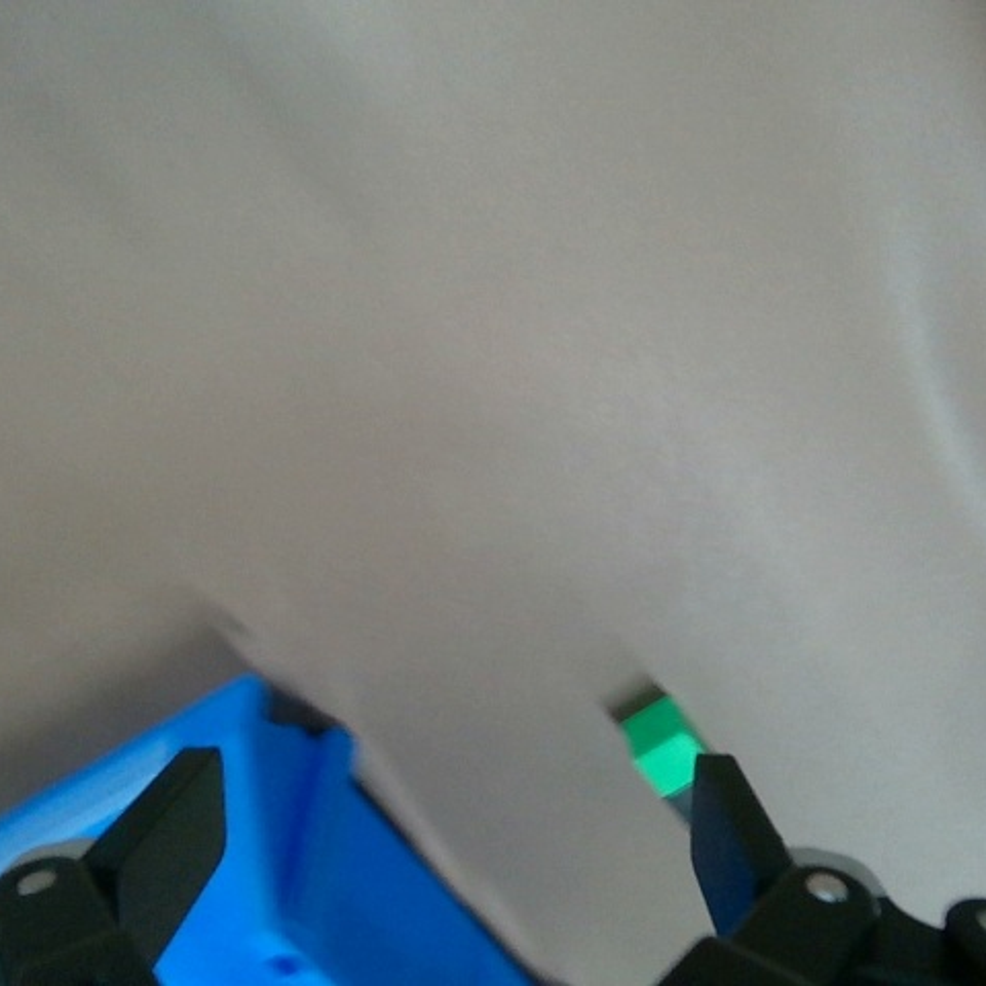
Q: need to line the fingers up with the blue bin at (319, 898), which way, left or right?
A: left
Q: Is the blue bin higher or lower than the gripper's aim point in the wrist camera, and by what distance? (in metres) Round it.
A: 0.13 down
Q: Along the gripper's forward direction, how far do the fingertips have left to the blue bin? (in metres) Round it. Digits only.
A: 0.17
